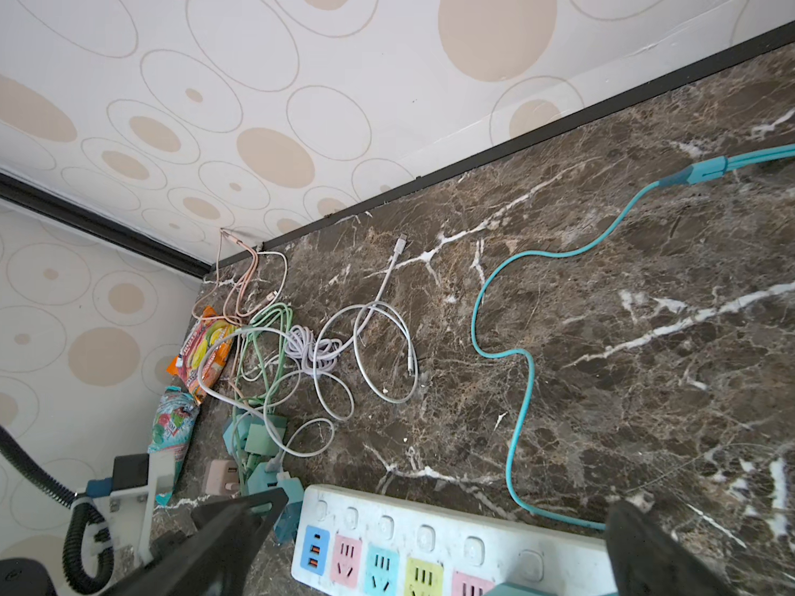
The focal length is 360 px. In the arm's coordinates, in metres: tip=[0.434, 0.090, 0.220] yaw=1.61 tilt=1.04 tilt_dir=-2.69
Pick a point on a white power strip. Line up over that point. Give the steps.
White power strip: at (406, 559)
Going straight down, the gripper lands at: (595, 505)
Gap right in the picture ≈ -0.141 m
Gap up in the picture ≈ -0.035 m
Picture right, in the arm's axes = (cos(yaw), sin(yaw)) = (cos(1.61), sin(1.61)) = (-0.039, 0.999)
Picture up, in the arm's axes = (-sin(yaw), cos(yaw)) = (-0.999, -0.039)
Move = gap right × picture right + gap up × picture up = -0.141 × (-0.039, 0.999) + (-0.035) × (-0.999, -0.039) = (0.040, -0.139) m
Target = tip + move = (0.434, 0.090) + (0.040, -0.139) = (0.474, -0.049) m
Distance to move = √(0.040² + (-0.139)²) = 0.145 m
Lined up already (within 0.02 m)? 0.145 ≥ 0.02, so no
